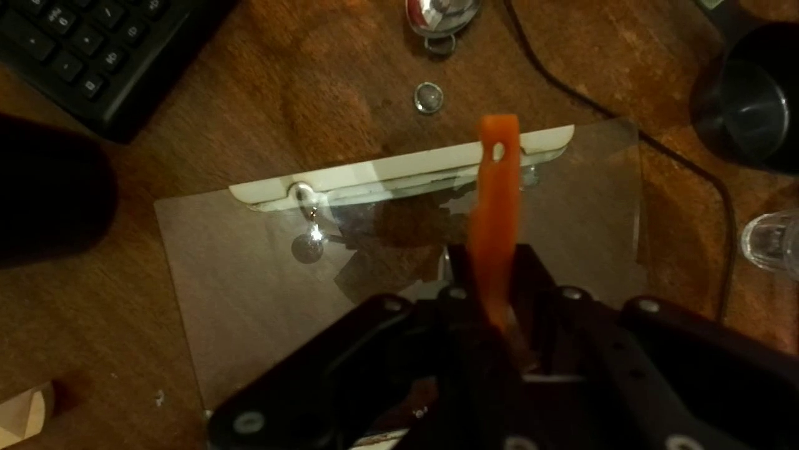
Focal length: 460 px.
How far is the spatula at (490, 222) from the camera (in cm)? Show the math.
True span: about 1.6 cm
Edge pixels: (468, 221), (518, 225)
Apparent span = sqrt((518 - 468)^2 + (225 - 221)^2) = 50 px
Distance = focal length * true span / apparent span = 460 * 1.6 / 50 = 14.7 cm
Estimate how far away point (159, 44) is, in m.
0.26
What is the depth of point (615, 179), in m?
0.30
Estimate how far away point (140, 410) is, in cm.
28.8
